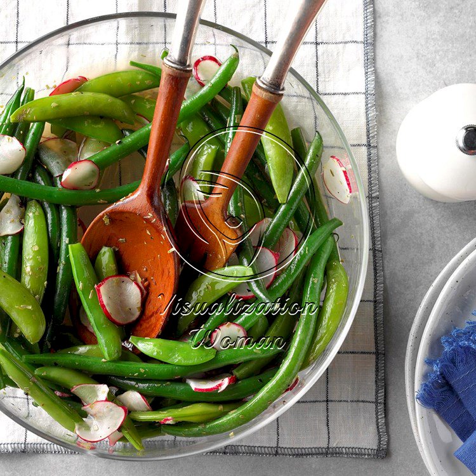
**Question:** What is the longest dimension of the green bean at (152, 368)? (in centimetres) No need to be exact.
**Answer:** 14 cm

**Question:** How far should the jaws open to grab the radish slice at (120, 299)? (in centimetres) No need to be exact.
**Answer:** 3 cm

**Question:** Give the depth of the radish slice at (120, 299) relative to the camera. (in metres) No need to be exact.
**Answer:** 0.44 m

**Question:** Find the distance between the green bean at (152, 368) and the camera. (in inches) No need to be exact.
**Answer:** 17 in

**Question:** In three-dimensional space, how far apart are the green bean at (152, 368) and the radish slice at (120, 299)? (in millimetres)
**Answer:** 42 mm

